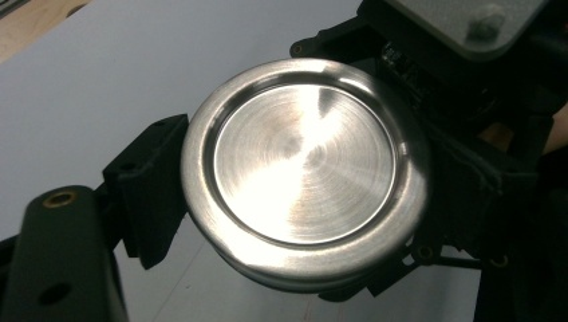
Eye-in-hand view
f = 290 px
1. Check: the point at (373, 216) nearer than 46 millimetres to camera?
No
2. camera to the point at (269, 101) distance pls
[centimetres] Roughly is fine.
9 centimetres
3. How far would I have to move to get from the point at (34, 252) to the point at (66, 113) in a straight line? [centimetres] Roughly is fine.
29 centimetres
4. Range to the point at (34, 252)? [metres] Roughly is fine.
0.05 metres
